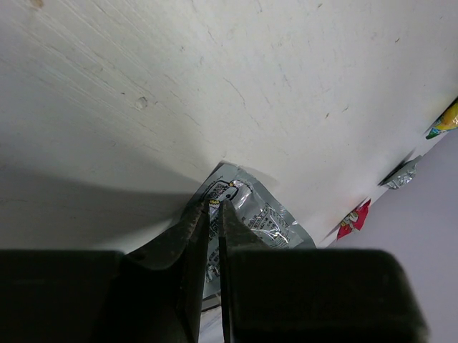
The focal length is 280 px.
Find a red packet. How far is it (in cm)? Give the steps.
Location: (353, 221)
Edges: (337, 239), (368, 207)
Apparent size = sqrt((368 - 337)^2 + (239 - 207)^2) = 45 px
True size: about 8.9 cm
Depth = focal length * true size / apparent size = 280 * 8.9 / 45 = 55.4 cm
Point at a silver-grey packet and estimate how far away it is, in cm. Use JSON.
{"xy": [258, 210], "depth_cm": 16.8}
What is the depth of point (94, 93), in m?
0.072
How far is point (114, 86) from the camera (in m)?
0.074
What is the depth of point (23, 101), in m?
0.063
